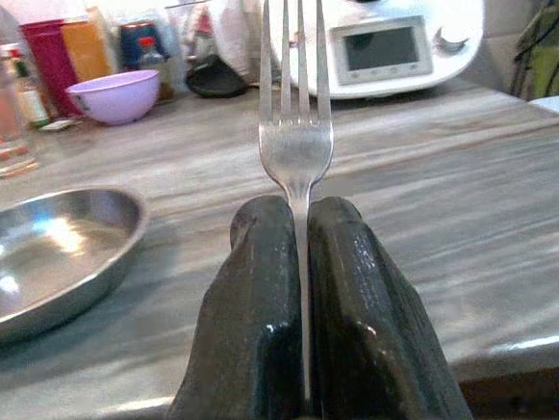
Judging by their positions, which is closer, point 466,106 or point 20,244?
point 20,244

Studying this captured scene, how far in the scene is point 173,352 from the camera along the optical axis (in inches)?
7.26

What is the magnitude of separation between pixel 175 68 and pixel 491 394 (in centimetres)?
70.5

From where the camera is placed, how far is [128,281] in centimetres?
23.6

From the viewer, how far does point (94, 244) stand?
10.42 inches

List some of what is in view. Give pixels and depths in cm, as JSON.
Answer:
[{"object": "fork", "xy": [296, 144], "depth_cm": 12.3}]

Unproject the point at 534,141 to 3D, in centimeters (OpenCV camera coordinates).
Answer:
(21.8, -5.9, 33.3)

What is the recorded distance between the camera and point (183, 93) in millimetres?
725

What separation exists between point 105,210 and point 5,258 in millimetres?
73

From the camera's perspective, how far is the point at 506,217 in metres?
0.240

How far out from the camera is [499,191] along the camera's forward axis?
268 millimetres

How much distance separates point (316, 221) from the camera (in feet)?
0.295

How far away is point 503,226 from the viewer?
0.232 metres

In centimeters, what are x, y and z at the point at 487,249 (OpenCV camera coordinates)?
(11.5, 2.2, 21.6)

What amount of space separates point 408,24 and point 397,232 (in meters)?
0.359

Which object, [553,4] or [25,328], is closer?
[25,328]

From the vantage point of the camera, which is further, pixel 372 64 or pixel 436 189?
pixel 372 64

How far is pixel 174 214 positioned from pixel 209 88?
412mm
